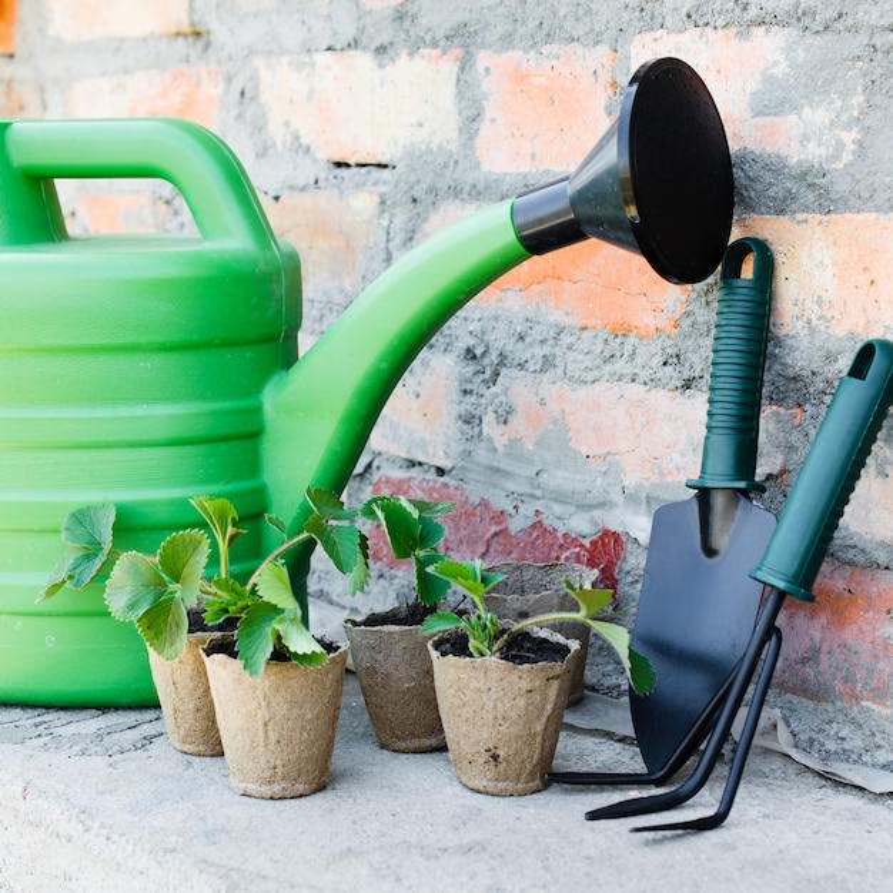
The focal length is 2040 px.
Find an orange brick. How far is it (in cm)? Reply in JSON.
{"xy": [501, 534], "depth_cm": 121.1}
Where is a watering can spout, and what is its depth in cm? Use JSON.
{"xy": [442, 273], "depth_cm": 106.2}
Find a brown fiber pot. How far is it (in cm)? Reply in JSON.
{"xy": [502, 718], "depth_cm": 99.0}
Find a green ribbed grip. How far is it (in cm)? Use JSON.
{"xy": [738, 370], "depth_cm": 103.6}
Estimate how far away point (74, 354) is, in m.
1.08
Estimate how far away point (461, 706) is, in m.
1.00
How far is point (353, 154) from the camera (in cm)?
129.8
